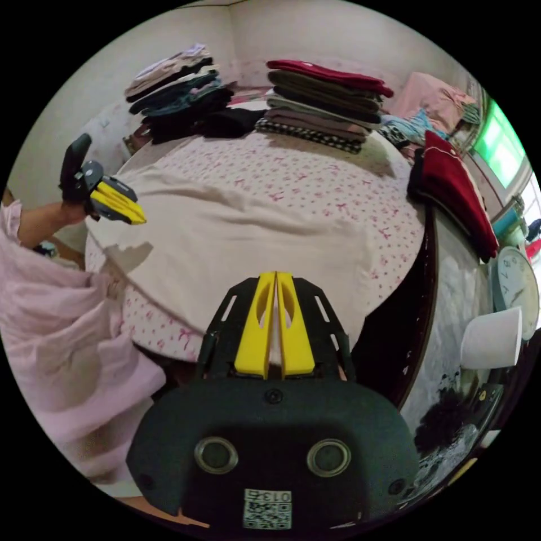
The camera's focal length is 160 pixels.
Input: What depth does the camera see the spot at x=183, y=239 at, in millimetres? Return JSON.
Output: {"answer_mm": 354}
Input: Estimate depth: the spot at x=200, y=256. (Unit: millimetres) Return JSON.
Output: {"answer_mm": 335}
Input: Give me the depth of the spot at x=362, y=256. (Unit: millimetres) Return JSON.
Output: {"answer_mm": 309}
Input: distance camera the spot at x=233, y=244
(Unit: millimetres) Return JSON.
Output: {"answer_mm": 341}
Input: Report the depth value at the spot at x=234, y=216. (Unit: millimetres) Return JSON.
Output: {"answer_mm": 369}
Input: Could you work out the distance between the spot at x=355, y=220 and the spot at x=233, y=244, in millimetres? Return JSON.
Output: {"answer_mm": 306}
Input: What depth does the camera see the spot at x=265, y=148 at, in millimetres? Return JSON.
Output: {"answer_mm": 488}
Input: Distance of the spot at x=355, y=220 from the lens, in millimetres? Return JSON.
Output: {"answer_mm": 353}
